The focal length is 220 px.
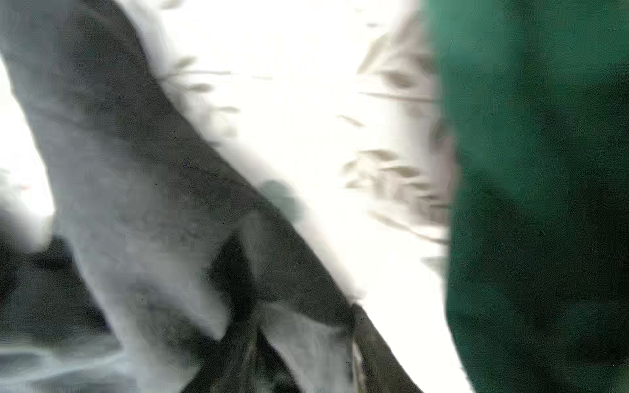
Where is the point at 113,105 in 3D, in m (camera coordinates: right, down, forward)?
(-0.057, -0.024, 0.066)

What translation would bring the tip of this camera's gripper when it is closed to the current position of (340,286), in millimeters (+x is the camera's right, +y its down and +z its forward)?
(16, -13, -2)

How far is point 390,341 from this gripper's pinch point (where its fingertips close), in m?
0.04

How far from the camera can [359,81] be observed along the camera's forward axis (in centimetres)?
6.9

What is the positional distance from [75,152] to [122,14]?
0.04 m

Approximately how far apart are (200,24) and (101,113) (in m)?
0.04

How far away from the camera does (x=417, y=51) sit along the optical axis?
0.07m

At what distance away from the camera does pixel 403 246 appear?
8.7cm

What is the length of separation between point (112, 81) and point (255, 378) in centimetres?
10.7

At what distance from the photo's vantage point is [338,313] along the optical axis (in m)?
0.09

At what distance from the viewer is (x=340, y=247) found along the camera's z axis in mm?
87

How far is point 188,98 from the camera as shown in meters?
0.07

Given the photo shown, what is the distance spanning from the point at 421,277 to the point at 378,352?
0.125 feet

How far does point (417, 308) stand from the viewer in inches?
3.76

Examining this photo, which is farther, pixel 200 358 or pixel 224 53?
pixel 200 358

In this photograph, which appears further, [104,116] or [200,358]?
[200,358]

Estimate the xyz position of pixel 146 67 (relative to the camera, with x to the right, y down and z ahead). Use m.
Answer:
(-0.048, -0.036, 0.068)

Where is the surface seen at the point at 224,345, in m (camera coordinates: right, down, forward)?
(-0.025, 0.046, 0.070)

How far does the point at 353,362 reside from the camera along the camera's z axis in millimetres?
89

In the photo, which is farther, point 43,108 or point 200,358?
point 200,358

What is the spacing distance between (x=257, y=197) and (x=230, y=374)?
5.0cm

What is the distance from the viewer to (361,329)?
0.08 m

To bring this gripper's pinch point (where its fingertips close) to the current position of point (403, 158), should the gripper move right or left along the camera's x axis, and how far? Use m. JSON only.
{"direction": "right", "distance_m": 0.035}

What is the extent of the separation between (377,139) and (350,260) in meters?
0.04
